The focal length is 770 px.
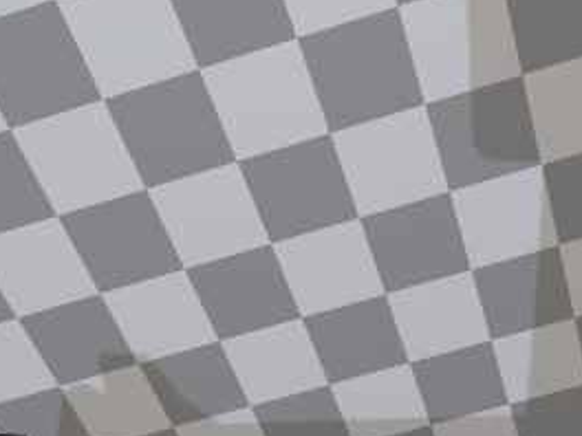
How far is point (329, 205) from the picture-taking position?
0.518 feet

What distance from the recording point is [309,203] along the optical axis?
15.8cm

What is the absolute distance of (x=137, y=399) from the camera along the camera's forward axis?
182mm

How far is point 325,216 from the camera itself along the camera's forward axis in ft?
0.521

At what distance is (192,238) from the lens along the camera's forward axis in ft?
0.534

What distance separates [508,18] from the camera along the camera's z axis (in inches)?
5.49

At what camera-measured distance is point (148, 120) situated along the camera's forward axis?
5.99 inches

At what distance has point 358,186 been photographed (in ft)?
0.510

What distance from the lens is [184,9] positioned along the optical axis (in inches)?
5.62
